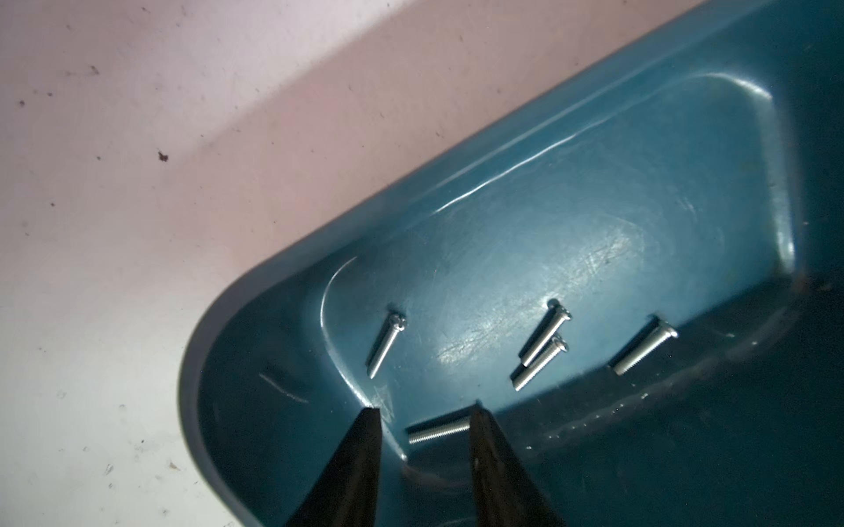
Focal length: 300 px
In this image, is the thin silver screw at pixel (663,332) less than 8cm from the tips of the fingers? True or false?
false
